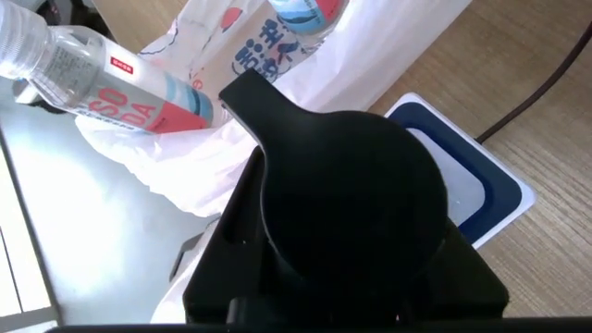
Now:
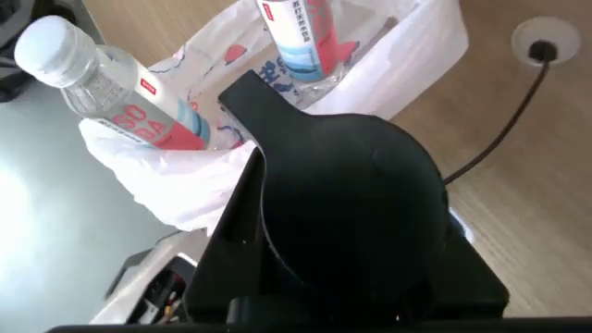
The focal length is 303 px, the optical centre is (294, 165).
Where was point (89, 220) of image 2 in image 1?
[149, 211]
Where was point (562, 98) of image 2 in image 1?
out of view
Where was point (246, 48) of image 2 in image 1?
[242, 9]
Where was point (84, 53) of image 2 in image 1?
[35, 35]
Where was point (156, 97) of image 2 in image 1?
[135, 76]
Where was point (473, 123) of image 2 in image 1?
[527, 47]
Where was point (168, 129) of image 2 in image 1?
[158, 110]
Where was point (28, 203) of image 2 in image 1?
[98, 200]
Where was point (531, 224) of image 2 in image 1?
out of view
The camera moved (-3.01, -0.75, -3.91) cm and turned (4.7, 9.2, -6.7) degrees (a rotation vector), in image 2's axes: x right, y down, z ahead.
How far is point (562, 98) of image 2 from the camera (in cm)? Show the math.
Same point in image 1: out of view, so can't triangulate
Depth by eye ≈ 25.5 cm
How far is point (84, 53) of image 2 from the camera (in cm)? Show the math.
Same point in image 1: (35, 35)
Lens distortion: small
With the camera's turn undone = (35, 35) rotated by (-4.7, -9.2, 6.7) degrees = (-31, 9)
Disparity in x = -31 - 84 = -115 px
Pixels from centre = -31 - 294 = -325 px
Depth = (focal length * move right - pixels from centre * move ahead) / disparity = (303 * (-3.01) - (-325) * (-3.91)) / (-115) = (-912.03 - 1270.75) / (-115) = -2182.78 / (-115) = 19.0 cm
